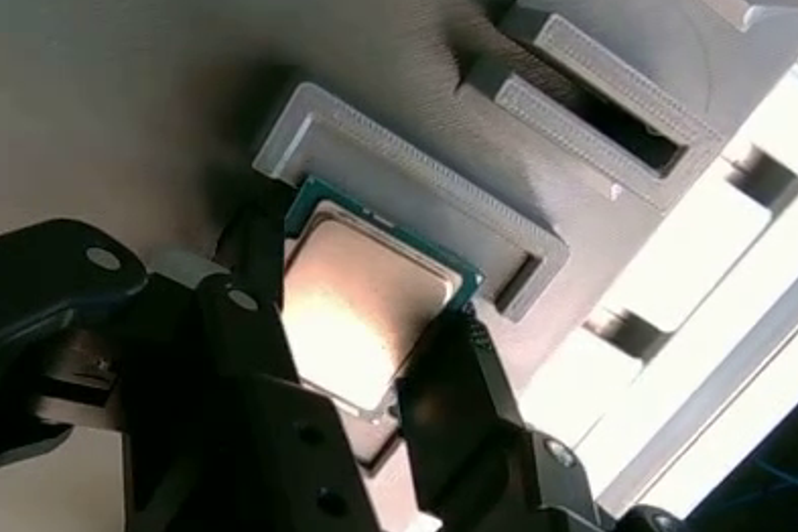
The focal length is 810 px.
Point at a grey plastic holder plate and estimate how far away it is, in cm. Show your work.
Position in the image: (321, 139)
Opposite edges: (276, 121), (546, 283)
Span in pixels = sqrt((546 - 276)^2 + (283 - 121)^2) = 315 px
True span: about 5.7 cm
Distance = focal length * true span / span in pixels = 810 * 5.7 / 315 = 14.7 cm
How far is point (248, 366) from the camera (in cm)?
9.9
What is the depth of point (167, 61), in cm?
14.3
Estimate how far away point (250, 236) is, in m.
0.133
